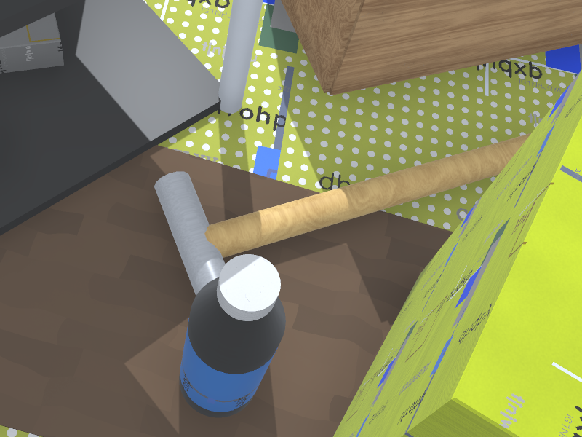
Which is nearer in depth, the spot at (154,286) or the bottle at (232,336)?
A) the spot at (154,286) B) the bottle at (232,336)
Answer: B)
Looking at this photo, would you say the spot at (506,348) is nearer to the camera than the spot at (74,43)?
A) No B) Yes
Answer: B)
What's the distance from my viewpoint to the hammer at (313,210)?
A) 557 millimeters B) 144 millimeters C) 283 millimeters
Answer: A)
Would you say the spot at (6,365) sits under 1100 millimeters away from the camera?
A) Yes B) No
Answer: A)
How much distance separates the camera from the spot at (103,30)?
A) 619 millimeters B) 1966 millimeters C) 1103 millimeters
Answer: A)
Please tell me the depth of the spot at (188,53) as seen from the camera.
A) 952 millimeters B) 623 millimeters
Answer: B)
